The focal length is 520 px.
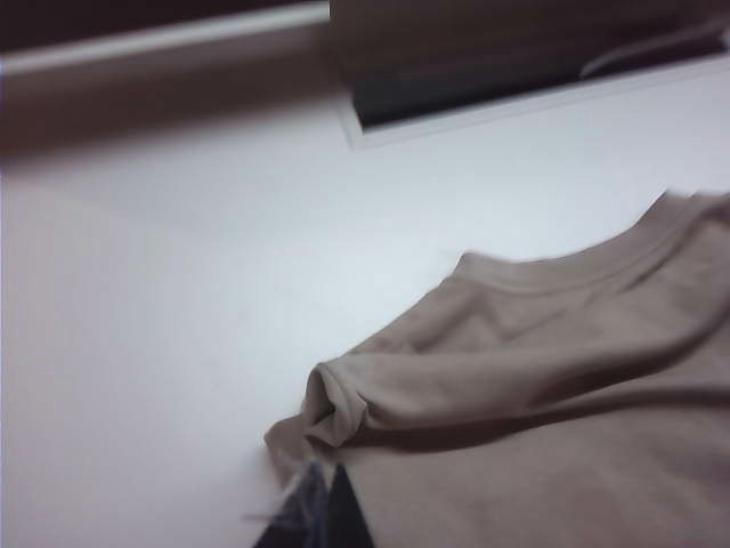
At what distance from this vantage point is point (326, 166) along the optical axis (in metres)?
0.412

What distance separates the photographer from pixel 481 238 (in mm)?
384

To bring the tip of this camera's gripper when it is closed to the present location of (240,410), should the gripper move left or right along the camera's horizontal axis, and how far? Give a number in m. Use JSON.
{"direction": "left", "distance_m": 0.074}

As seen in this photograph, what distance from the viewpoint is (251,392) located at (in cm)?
32.6

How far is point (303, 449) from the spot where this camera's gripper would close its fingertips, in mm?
198

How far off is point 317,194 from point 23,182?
0.222 meters

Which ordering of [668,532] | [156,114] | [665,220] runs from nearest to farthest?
1. [668,532]
2. [665,220]
3. [156,114]

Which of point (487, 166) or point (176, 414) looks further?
point (487, 166)

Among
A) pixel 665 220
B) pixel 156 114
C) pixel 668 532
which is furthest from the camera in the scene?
pixel 156 114

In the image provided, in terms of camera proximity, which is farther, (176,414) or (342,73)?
(342,73)

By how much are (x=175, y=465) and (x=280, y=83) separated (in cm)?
31.7

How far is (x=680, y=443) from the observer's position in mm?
318

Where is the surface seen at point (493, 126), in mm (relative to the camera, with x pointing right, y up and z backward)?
(100, 125, -436)

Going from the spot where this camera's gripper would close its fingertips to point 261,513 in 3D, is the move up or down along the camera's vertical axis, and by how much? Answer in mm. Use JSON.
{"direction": "down", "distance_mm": 97}

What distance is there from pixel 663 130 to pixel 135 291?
0.435 meters

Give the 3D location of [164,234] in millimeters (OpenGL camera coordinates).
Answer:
(-152, 30, -377)

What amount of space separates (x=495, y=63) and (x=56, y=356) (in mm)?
423

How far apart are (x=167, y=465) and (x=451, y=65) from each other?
0.395 metres

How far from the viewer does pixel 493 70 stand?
0.470 metres

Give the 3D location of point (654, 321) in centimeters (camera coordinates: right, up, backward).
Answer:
(19.0, -3.1, -35.4)

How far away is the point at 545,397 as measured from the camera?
1.003ft

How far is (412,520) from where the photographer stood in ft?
0.944

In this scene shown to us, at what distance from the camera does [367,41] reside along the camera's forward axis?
0.460 metres

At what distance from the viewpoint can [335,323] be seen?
1.145 ft

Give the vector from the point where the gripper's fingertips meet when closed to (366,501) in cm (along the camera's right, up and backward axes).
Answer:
(0.5, -8.7, -19.3)

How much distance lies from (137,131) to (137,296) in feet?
0.493

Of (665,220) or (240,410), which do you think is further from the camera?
(665,220)
